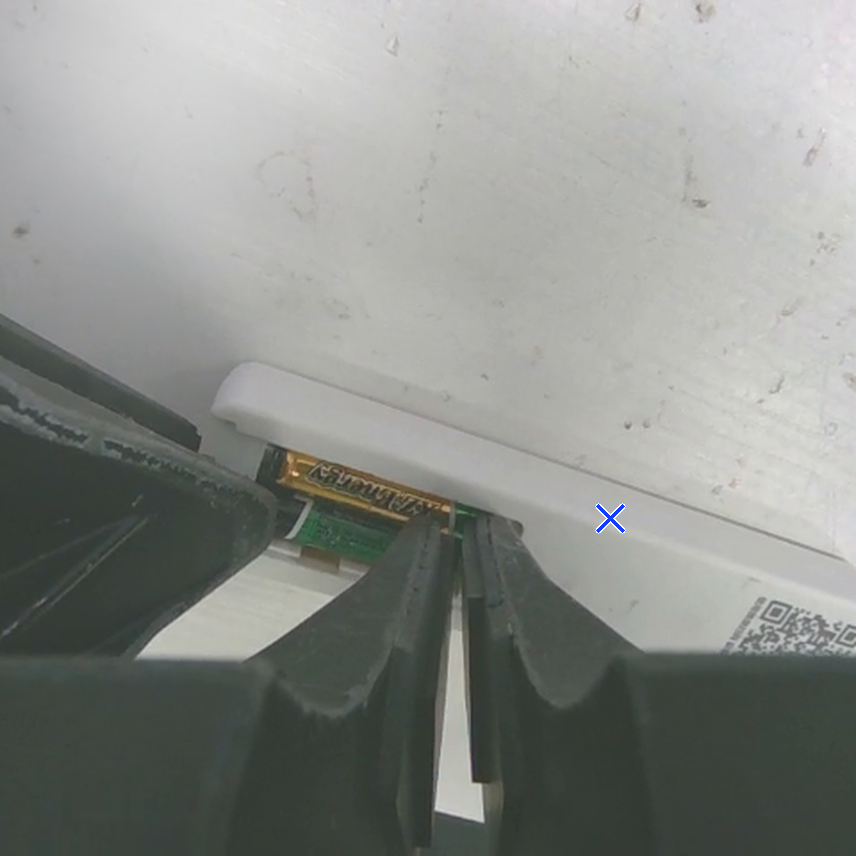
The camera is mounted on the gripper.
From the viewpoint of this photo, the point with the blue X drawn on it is 15.0cm away.
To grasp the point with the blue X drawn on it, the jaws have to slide right.
